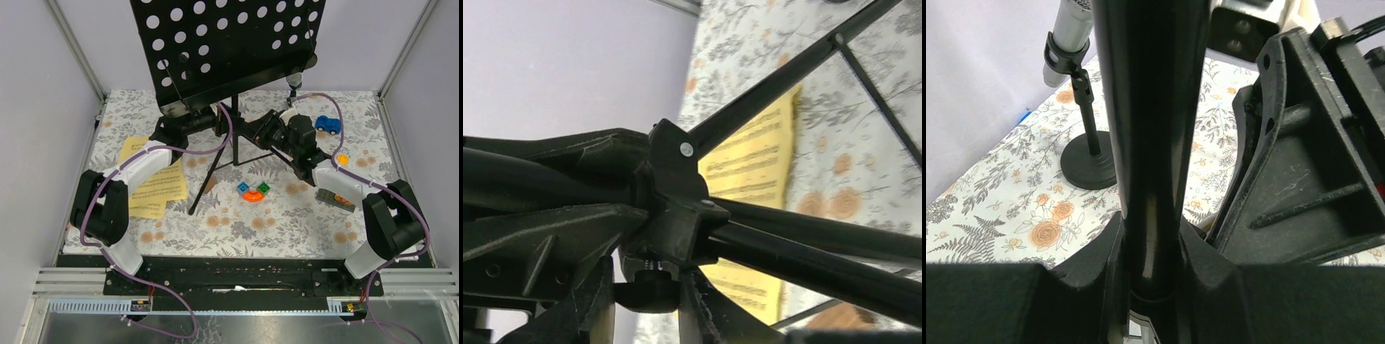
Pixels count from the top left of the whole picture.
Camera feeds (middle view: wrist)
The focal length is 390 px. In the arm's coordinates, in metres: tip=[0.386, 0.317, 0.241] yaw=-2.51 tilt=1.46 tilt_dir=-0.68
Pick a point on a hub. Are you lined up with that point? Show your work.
Hub: at (674, 191)
Where the gripper would land if lowered vertically: (648, 265)
Error right in the picture ≈ 0.016 m
Error up in the picture ≈ 0.025 m
Picture right, in the arm's axes = (cos(yaw), sin(yaw)) = (cos(-2.51), sin(-2.51)) = (-0.807, -0.590)
Picture up, in the arm's axes = (-sin(yaw), cos(yaw)) = (0.590, -0.807)
Move = error right × picture right + error up × picture up = 0.016 × (-0.807, -0.590) + 0.025 × (0.590, -0.807) = (0.002, -0.030) m
New position = tip + move = (0.386, 0.317) + (0.002, -0.030) = (0.388, 0.287) m
Distance to move = √(0.002² + (-0.030)²) = 0.030 m
Lined up (within 0.02 m)? 0.030 ≥ 0.02, so no
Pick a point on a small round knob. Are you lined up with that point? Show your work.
Small round knob: at (650, 296)
Where the gripper would land if lowered vertically: (648, 265)
Error right in the picture ≈ 0.006 m
Error up in the picture ≈ -0.013 m
Picture right, in the arm's axes = (cos(yaw), sin(yaw)) = (cos(-2.51), sin(-2.51)) = (-0.807, -0.590)
Picture up, in the arm's axes = (-sin(yaw), cos(yaw)) = (0.590, -0.807)
Move = error right × picture right + error up × picture up = 0.006 × (-0.807, -0.590) + (-0.013) × (0.590, -0.807) = (-0.013, 0.007) m
New position = tip + move = (0.386, 0.317) + (-0.013, 0.007) = (0.373, 0.324) m
Distance to move = √((-0.013)² + 0.007²) = 0.015 m
Lined up (within 0.02 m)? 0.015 < 0.02, so yes
